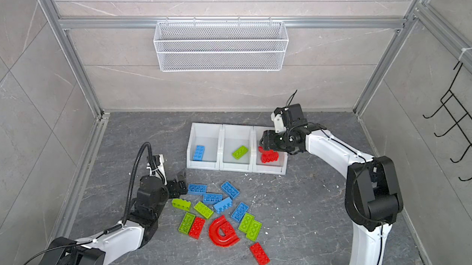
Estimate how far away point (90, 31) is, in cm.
97.4
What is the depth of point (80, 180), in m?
1.044
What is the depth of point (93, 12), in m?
0.921
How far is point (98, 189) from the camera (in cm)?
98.7
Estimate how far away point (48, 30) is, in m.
0.915
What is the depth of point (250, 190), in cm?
98.0
